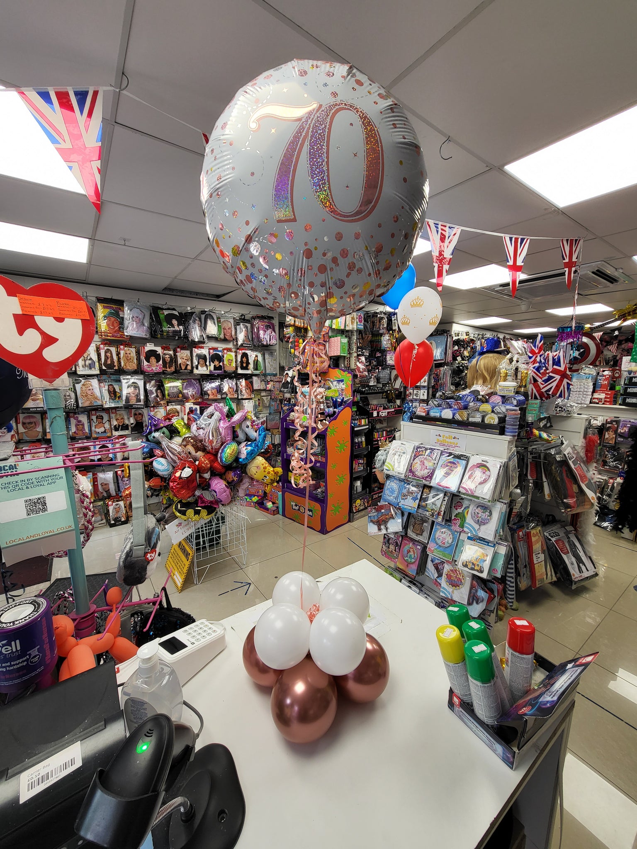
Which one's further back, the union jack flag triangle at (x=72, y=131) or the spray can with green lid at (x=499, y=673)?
union jack flag triangle

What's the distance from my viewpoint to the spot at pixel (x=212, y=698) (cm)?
71.8

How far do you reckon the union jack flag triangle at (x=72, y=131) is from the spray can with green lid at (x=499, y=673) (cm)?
150.5

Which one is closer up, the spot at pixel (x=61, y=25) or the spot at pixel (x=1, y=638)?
spot at pixel (x=1, y=638)

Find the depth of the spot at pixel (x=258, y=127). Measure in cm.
55.4

